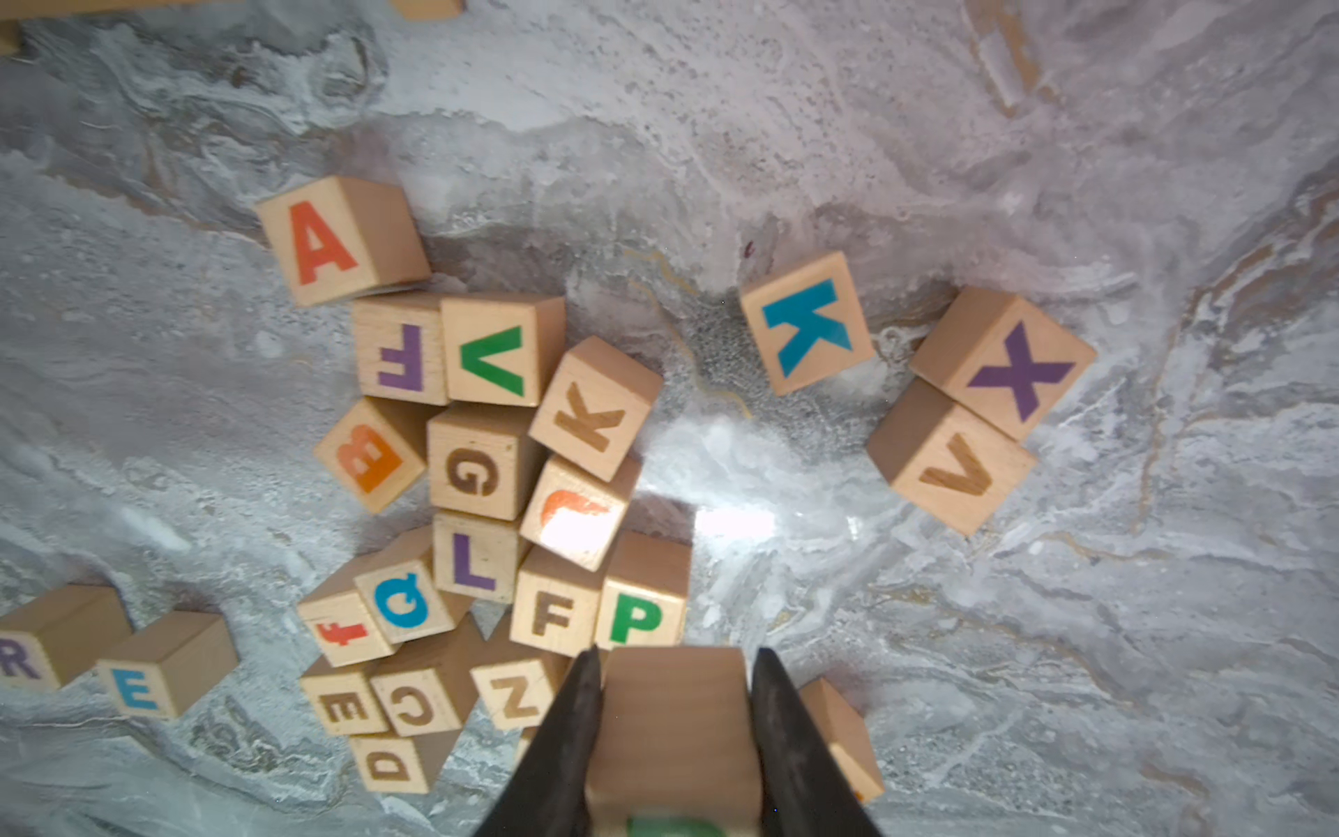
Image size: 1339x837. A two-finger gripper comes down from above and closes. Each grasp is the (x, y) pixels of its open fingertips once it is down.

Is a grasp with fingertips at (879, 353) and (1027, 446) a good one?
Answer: Yes

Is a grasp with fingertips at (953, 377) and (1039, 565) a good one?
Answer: No

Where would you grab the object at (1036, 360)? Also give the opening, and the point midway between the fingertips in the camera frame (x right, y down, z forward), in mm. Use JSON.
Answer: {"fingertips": [[884, 514], [1038, 266]], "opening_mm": 87, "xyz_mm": [94, -3, 154]}

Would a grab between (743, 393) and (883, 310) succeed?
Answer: Yes

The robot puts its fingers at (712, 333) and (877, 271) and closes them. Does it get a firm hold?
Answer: Yes

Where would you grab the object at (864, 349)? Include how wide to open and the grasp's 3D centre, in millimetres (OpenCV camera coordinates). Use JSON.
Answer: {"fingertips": [[720, 348], [875, 278]], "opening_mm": 52, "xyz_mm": [41, -29, 152]}

